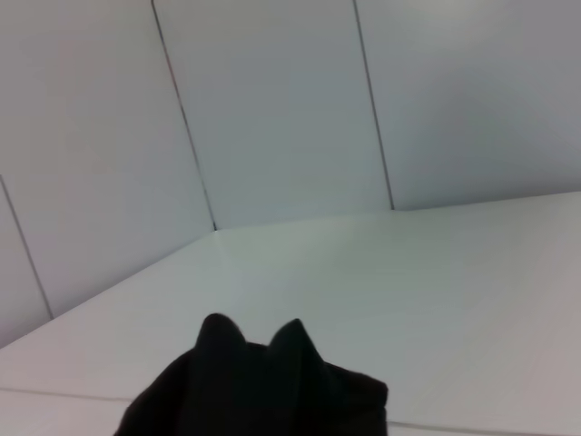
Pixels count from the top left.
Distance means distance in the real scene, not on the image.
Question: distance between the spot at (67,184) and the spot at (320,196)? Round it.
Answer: about 44 cm

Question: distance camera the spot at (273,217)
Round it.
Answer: about 109 cm

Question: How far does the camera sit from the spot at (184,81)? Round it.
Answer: about 108 cm

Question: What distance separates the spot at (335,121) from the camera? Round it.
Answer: about 97 cm

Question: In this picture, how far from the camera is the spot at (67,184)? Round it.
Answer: about 90 cm

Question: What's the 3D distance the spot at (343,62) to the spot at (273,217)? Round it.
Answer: about 33 cm

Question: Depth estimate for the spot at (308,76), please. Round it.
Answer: about 96 cm

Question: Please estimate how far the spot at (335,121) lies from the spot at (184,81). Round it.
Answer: about 33 cm

